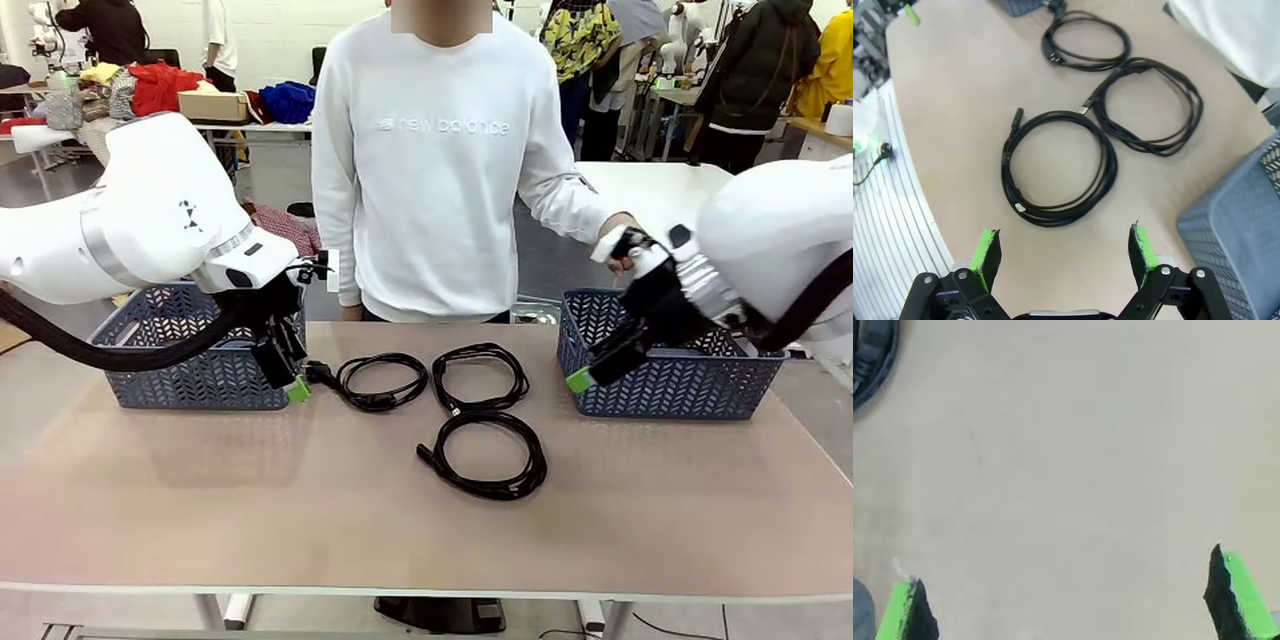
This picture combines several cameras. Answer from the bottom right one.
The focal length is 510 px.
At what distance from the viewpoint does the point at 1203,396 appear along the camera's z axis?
29.4 cm

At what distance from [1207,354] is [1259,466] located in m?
0.076

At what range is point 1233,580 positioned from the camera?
4.81 inches

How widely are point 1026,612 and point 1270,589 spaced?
0.158 metres

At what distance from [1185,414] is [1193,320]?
0.188ft

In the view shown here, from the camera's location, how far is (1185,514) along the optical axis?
30.3cm

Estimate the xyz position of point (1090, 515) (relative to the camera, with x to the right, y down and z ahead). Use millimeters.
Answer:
(15, 21, 302)

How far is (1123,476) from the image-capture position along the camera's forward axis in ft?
0.983

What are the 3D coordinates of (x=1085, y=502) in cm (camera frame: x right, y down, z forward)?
(1.1, 1.4, 30.1)

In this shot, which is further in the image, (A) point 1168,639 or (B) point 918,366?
(A) point 1168,639

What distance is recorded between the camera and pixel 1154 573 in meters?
0.307

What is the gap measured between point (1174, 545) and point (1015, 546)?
3.79 inches

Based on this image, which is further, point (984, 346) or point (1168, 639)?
point (1168, 639)

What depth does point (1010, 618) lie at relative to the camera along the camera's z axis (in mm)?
310

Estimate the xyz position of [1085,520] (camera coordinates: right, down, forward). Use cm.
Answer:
(1.1, 2.4, 30.2)

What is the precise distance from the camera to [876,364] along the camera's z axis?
27.4 centimetres

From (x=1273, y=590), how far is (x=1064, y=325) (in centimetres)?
21.4

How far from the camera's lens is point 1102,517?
0.302 m

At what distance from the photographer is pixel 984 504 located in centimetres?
30.0

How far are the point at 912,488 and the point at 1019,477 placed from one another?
0.066 meters
